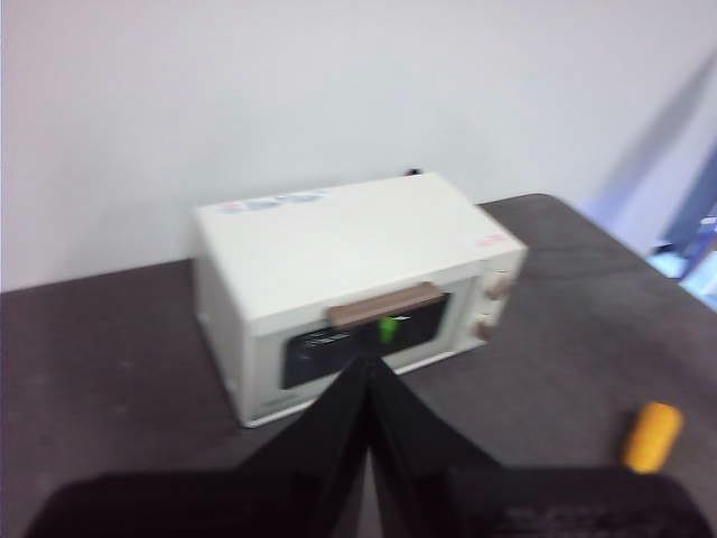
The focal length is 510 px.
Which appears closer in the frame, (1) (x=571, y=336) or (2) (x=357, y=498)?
(2) (x=357, y=498)

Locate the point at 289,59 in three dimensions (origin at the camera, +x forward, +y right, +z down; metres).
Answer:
(0.739, -0.112, -0.304)

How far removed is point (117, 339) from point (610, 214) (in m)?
1.295

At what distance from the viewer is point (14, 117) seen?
0.622m

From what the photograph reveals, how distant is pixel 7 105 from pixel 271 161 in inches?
13.90

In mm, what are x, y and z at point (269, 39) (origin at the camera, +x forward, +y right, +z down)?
(709, -135, -319)

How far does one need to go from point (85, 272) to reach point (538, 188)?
96.4 cm

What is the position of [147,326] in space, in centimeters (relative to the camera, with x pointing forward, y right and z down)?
(72.5, -31.1, 8.1)

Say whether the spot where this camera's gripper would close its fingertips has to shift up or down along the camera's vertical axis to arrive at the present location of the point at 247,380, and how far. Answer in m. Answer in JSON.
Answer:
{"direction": "down", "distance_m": 0.088}

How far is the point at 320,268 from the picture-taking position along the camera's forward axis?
546mm

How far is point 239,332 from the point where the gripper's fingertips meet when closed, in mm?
410

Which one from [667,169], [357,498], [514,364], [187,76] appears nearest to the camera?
[357,498]

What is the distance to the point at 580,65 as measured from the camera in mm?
1027

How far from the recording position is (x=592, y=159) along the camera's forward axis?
1238 mm

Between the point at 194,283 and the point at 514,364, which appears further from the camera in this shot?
the point at 194,283

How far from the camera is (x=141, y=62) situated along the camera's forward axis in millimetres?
652

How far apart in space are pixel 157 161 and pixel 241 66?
0.599 ft

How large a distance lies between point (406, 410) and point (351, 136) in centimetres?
81.4

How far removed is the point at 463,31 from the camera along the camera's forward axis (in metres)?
0.848

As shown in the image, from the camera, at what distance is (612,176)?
132.9cm

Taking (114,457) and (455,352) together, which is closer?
(114,457)

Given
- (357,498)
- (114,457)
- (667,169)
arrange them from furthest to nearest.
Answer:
(667,169)
(114,457)
(357,498)

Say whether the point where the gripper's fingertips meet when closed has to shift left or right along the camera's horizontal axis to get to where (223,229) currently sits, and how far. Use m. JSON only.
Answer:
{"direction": "left", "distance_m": 0.164}

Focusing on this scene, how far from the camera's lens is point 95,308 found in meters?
0.740

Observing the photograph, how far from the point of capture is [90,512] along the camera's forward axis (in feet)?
0.172

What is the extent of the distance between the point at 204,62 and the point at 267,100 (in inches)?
4.12

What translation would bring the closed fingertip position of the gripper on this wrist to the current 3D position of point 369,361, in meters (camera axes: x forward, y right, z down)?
(0.001, 0.000, -0.007)
